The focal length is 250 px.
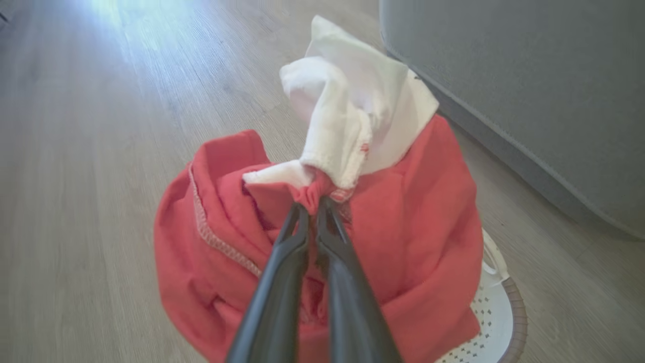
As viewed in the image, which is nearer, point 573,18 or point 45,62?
point 573,18

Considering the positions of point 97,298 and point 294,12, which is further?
point 294,12

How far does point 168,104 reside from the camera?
72.4 cm

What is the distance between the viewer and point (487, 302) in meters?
0.260

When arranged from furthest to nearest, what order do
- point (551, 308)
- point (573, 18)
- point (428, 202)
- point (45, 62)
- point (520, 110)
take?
point (45, 62), point (551, 308), point (520, 110), point (573, 18), point (428, 202)

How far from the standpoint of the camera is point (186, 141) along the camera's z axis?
0.641m

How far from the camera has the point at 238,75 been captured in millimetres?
735

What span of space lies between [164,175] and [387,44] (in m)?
0.585

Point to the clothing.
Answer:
(403, 242)

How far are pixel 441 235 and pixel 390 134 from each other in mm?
52

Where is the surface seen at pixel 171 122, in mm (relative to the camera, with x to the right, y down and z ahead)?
(-414, -147, 685)

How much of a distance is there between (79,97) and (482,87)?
118.9 cm

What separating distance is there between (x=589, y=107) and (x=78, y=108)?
4.047ft

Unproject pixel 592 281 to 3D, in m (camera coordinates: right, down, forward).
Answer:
(0.426, 0.166, 0.360)

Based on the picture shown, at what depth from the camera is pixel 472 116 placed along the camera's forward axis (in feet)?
1.271

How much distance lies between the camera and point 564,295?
14.11 inches

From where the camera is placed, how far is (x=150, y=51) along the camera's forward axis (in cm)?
88.8

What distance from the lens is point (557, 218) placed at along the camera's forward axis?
16.11 inches
